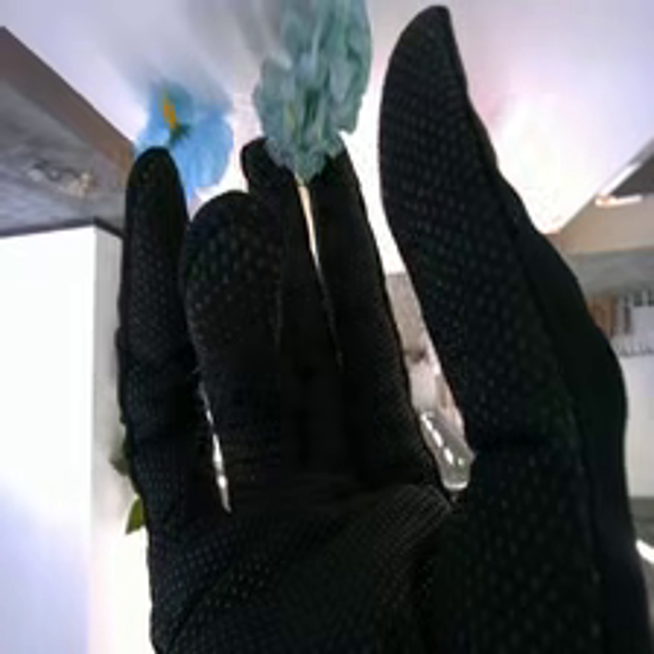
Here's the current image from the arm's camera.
Which is nearer to the camera, would you say: the blue flower located at (x=188, y=135) or the surface at (x=363, y=167)? Going with the blue flower located at (x=188, y=135).
What's the range from the camera to the surface at (x=162, y=106)? Give it in centimeters. 15.4 cm from the camera.
Estimate, in the real 3D scene, the distance from the surface at (x=211, y=173) to the blue flower located at (x=188, y=135). Give it in centimeters. Roughly 1.4 cm in a straight line.
how about the surface at (x=497, y=132), is it farther than 33 cm from the camera Nope.
At what distance from the camera does the surface at (x=170, y=89) appear? Give it in centimeters. It's 14.9 cm away.
What depth would a depth sensor at the camera report for the surface at (x=211, y=173)? Give it in centimeters. Looks like 15.6 cm.
Quick one: depth of the surface at (x=138, y=115)? Give it in centimeters. The depth is 15.9 cm.
